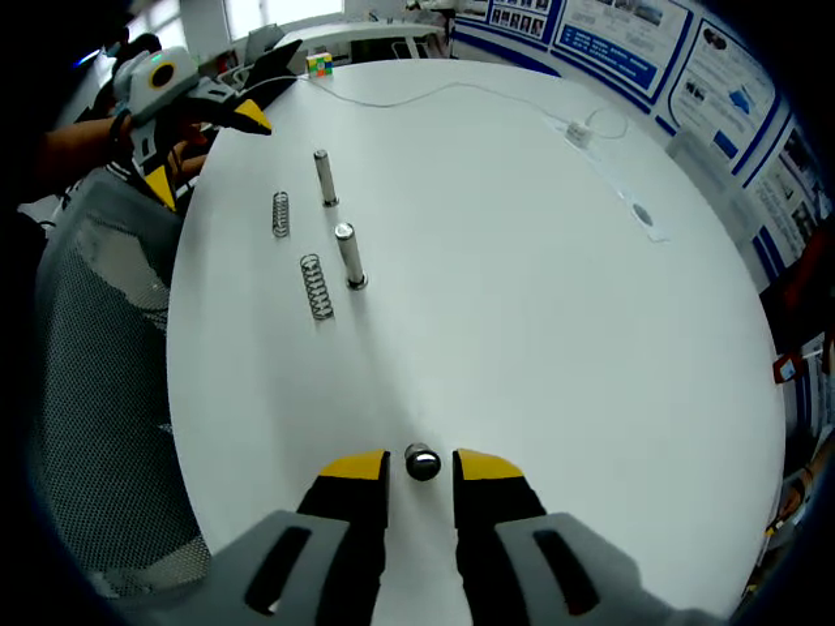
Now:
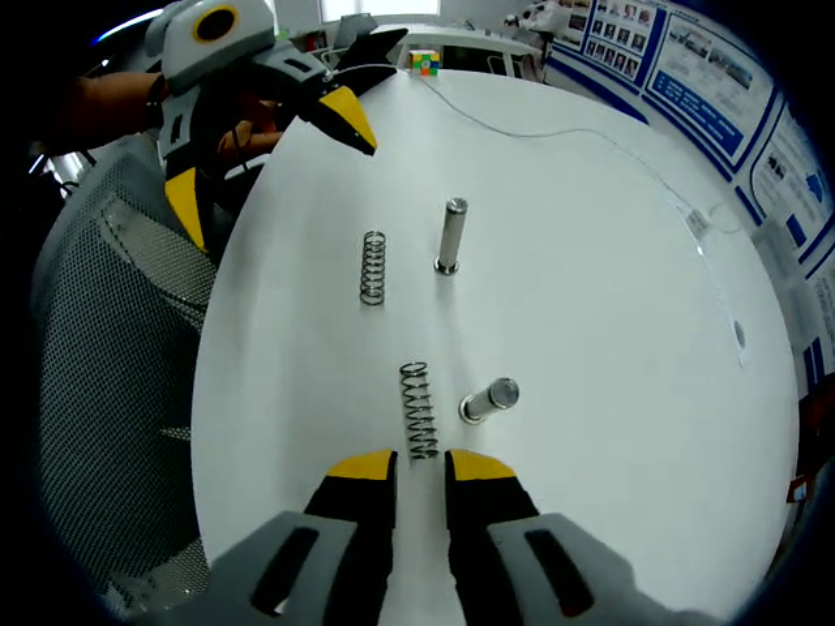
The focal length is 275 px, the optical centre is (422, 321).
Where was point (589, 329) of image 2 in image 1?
[448, 213]
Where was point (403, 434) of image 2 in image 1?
[311, 304]
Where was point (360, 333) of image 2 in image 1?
[278, 252]
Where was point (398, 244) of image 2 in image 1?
[299, 196]
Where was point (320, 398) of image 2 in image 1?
[255, 299]
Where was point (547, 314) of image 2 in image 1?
[409, 210]
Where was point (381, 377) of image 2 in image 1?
[293, 273]
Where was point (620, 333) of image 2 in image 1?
[480, 212]
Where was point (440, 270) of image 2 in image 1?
[327, 203]
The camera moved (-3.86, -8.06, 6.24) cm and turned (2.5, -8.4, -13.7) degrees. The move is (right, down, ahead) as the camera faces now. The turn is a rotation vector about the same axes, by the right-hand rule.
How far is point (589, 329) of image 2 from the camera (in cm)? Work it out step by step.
Same point in image 1: (448, 213)
Lens distortion: too large to triangulate
Depth ~ 16.8 cm
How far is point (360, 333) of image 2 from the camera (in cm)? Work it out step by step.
Same point in image 1: (278, 252)
Lens distortion: too large to triangulate
Depth ~ 16.3 cm
